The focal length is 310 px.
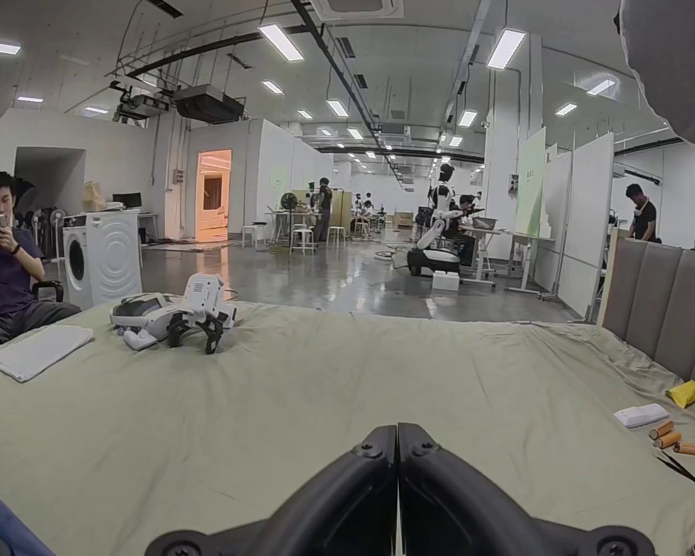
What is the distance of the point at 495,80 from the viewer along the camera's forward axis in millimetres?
4790

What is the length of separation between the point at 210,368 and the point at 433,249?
12.051 ft

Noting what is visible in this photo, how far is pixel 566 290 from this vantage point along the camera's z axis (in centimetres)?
265.7

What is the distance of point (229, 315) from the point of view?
2.966ft

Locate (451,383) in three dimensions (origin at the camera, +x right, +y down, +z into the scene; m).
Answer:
(0.215, 0.222, 0.593)

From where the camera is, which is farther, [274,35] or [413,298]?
[274,35]

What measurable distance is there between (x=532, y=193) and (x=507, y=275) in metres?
1.36

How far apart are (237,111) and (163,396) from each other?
7.54 metres

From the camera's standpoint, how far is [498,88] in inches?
188.84

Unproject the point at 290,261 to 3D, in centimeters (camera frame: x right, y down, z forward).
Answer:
(-90.6, -26.9, 488.2)

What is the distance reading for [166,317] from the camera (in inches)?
30.02

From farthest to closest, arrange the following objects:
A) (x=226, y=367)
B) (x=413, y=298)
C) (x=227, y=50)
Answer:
(x=227, y=50), (x=413, y=298), (x=226, y=367)

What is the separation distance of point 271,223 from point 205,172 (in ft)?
7.57

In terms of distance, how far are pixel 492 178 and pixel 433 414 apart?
18.551ft

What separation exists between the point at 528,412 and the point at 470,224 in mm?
3855

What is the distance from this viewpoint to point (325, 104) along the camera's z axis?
6829 millimetres

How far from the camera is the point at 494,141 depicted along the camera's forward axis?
197.00 inches

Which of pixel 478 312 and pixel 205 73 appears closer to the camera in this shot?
pixel 478 312

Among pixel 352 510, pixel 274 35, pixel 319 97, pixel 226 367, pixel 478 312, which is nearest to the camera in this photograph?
pixel 352 510

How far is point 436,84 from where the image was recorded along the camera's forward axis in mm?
6110

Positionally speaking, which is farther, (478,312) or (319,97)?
(319,97)

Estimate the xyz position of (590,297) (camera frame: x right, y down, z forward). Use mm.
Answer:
(2096, 149, 2098)

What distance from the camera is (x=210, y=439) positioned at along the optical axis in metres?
0.42
